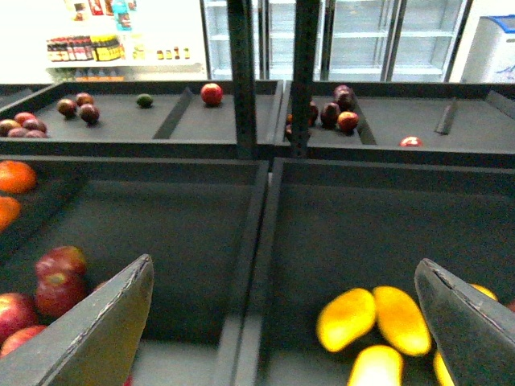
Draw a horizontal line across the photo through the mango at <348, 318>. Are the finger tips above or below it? above
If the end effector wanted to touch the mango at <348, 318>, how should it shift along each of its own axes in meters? 0.124m to the right, 0.319m down, 0.241m forward
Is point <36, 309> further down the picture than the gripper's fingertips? yes
